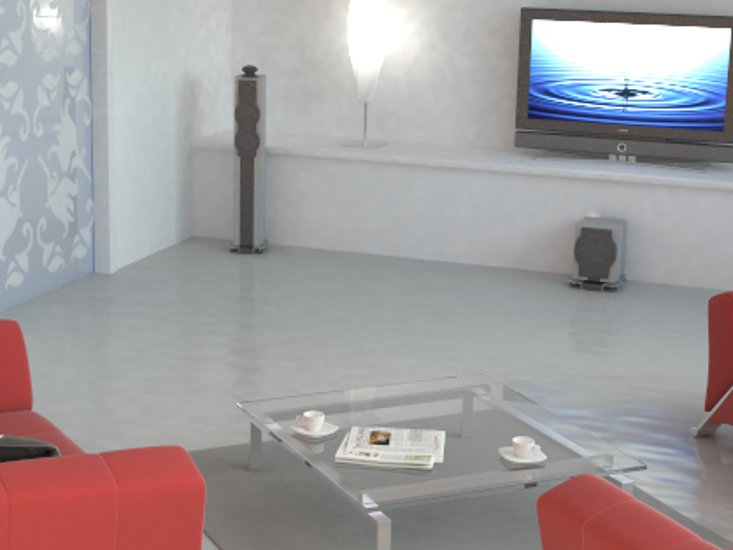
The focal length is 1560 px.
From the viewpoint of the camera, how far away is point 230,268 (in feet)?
31.0

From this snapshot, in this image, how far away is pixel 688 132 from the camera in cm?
946

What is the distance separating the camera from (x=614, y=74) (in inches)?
375

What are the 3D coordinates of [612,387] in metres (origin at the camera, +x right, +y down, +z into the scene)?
(1.15, 0.53, 7.31)

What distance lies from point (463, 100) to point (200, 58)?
5.72 ft

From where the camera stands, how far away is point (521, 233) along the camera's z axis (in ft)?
31.4

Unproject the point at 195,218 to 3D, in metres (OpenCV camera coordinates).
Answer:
(-1.14, -0.38, 10.31)

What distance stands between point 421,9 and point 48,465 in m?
6.44

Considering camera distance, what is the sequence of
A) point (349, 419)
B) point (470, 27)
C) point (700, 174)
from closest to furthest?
1. point (349, 419)
2. point (700, 174)
3. point (470, 27)

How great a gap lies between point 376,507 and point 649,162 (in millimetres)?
5108

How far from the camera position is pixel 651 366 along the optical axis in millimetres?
7662

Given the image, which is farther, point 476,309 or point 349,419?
point 476,309

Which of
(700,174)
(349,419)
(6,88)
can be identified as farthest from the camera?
(700,174)

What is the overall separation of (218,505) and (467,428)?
0.97 m

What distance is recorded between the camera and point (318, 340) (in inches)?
313

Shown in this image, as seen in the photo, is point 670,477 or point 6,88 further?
point 6,88

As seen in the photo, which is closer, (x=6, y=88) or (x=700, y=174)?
(x=6, y=88)

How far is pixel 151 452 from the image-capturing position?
4.35 metres

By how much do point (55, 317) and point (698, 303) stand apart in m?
3.61

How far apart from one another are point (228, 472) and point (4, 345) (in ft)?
3.43

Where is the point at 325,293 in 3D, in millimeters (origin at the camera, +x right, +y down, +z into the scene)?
(-238, 105, 8918)

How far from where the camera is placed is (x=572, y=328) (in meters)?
8.31

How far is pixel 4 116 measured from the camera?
8.18 metres
